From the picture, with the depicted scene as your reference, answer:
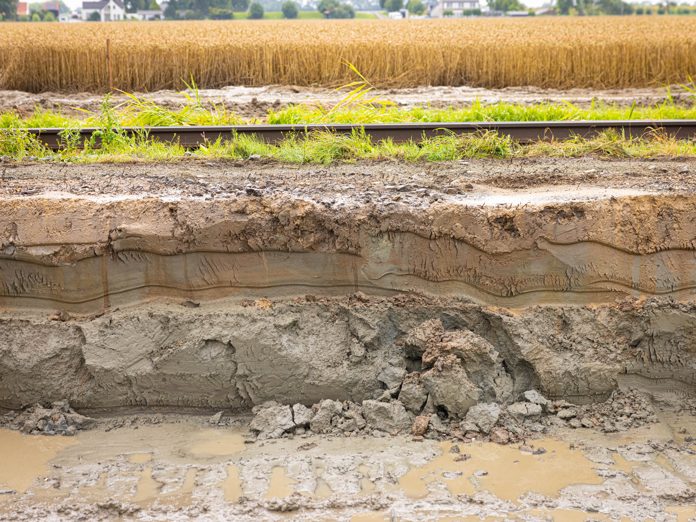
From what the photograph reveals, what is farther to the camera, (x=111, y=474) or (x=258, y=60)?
(x=258, y=60)

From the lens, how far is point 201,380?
131 inches

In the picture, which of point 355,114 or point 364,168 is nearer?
point 364,168

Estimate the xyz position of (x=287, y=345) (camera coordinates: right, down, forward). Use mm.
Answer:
(-376, 531, 3270)

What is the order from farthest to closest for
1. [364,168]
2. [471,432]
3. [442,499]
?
[364,168], [471,432], [442,499]

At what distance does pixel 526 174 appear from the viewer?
167 inches

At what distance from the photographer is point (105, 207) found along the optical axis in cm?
331

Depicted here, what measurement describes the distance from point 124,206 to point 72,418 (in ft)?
4.42

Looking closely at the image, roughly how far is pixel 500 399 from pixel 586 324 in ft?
2.40

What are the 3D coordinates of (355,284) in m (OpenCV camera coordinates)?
(0.05, 0.16, 3.39)

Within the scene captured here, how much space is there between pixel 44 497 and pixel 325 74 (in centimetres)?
1061

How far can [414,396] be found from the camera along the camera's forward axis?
308 cm

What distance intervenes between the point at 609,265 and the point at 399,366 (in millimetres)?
1481

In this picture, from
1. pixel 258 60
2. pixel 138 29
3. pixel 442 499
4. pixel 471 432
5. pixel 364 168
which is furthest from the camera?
pixel 138 29

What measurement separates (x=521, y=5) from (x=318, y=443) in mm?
25509

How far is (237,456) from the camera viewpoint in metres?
2.90

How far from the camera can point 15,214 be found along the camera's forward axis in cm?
330

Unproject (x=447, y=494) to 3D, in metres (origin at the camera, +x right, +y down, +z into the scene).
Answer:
(0.49, 1.15, 2.55)

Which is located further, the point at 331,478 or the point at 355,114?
the point at 355,114

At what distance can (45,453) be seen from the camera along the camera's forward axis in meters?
2.99

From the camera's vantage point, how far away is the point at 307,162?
4.84m

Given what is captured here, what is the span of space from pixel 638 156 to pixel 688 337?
2250 millimetres

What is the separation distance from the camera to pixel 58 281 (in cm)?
332
